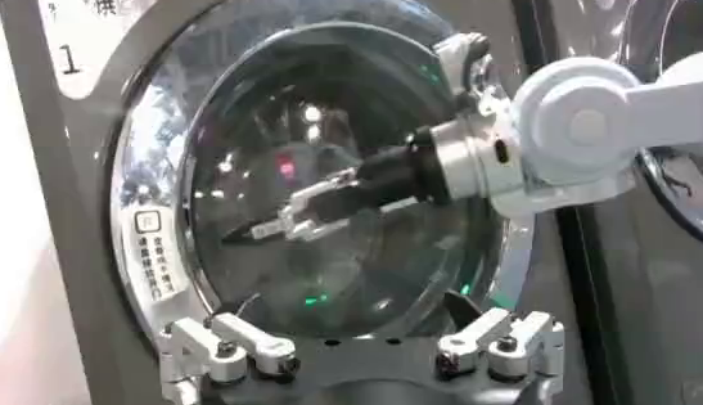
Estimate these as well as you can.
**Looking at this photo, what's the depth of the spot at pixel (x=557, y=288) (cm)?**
roughly 69.5 centimeters

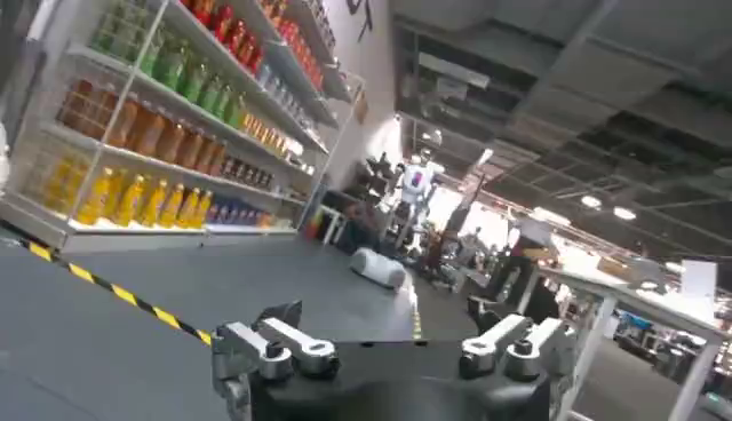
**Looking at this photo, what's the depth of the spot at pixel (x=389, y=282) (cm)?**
roughly 364.1 centimeters

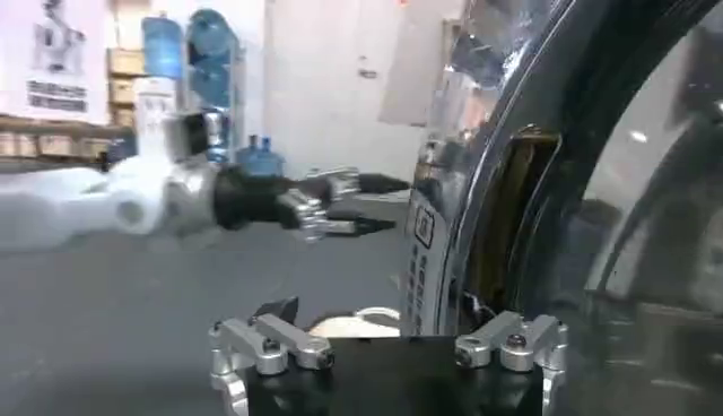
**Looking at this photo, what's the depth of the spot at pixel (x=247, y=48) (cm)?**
roughly 291.0 centimeters

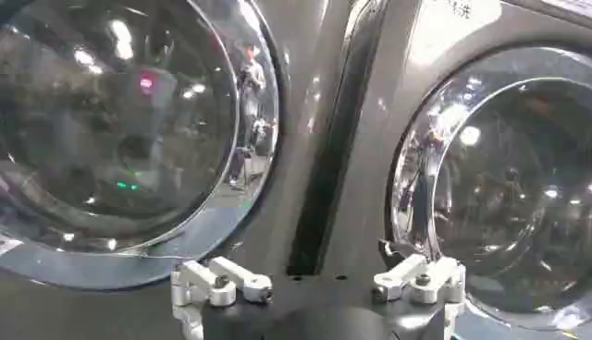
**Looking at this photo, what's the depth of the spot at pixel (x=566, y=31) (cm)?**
roughly 54.2 centimeters

